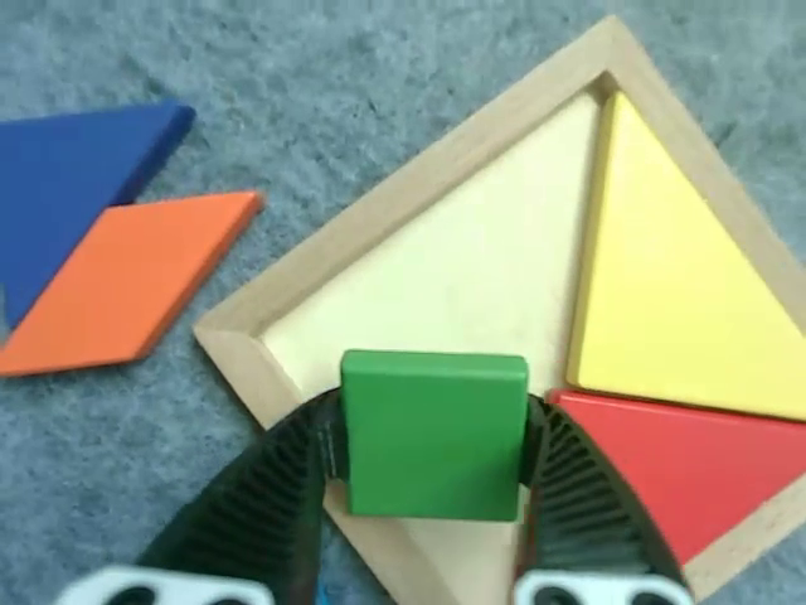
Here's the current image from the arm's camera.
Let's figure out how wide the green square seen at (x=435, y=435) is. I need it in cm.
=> 3.5
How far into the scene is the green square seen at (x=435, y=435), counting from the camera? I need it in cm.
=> 11.3
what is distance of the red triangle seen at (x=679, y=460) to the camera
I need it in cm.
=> 12.9
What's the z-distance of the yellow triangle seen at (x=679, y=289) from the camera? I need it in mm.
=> 130
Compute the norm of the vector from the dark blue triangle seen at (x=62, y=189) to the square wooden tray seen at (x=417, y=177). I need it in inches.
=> 3.2
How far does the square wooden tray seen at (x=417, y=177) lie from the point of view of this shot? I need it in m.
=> 0.131
